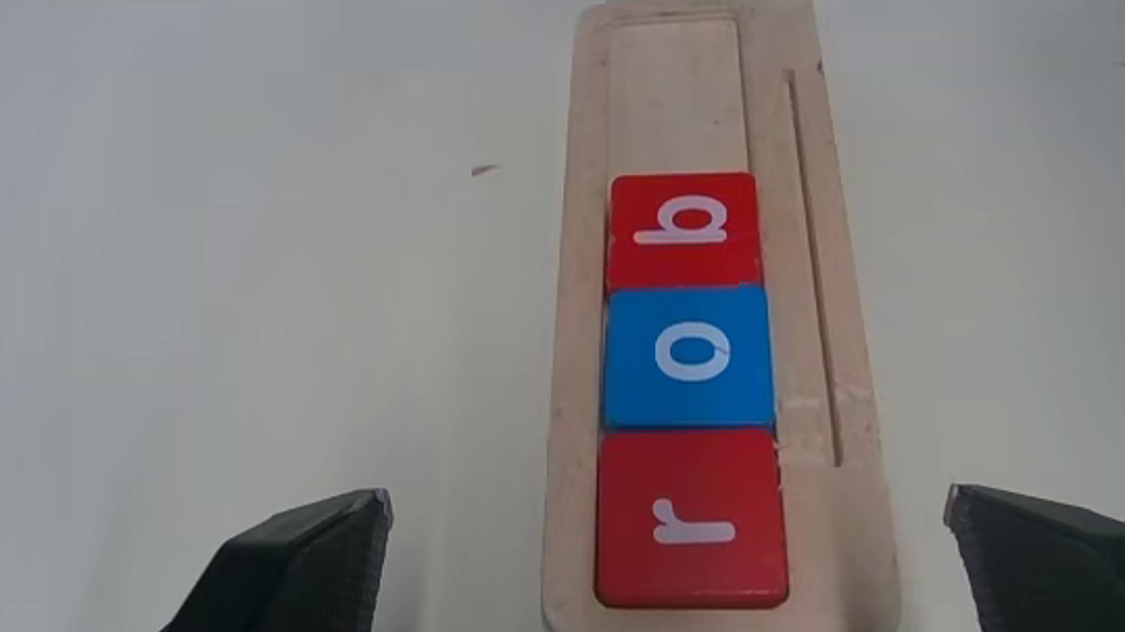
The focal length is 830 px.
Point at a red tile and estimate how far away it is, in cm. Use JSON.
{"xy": [691, 532], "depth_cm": 13.8}
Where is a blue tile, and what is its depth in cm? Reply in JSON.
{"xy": [685, 349], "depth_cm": 15.5}
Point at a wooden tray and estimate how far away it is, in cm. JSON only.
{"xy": [704, 82], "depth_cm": 19.9}
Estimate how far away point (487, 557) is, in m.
0.149
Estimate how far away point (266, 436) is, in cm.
16.6
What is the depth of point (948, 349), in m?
0.162
